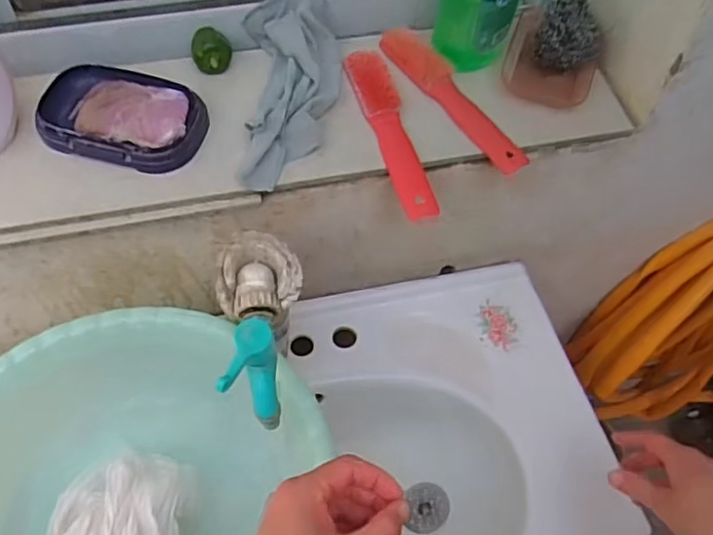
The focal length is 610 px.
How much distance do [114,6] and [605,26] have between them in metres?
0.50

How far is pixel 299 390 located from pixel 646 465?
31.8 cm

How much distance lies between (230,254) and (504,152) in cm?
27.3

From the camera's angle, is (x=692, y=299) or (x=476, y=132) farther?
(x=692, y=299)

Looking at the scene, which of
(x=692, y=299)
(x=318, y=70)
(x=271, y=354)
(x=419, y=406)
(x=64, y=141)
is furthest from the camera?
(x=692, y=299)

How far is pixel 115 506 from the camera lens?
0.52 metres

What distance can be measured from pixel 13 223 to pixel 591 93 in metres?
0.55

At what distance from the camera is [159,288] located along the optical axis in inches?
24.89

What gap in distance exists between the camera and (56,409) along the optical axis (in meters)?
0.57

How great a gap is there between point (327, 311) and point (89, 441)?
0.29 metres

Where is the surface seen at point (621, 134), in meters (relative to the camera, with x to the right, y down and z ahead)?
(0.264, -0.133, 0.605)

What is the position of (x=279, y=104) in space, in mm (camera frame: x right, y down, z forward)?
(-72, -151, 562)

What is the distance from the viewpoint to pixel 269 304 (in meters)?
0.51

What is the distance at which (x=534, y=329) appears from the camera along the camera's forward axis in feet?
2.38

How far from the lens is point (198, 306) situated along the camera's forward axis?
0.66 metres

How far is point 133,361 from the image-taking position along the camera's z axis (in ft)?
1.93

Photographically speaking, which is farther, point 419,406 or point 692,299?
point 692,299

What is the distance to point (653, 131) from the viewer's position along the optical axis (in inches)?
24.13

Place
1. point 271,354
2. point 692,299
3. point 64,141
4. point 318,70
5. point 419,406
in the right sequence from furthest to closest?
point 692,299 > point 419,406 > point 318,70 > point 64,141 > point 271,354

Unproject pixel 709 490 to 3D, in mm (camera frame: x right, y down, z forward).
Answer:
(262, 165, 450)

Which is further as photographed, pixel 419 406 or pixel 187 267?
pixel 419 406

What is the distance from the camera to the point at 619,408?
45.94 inches

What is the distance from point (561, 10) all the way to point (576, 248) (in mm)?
294
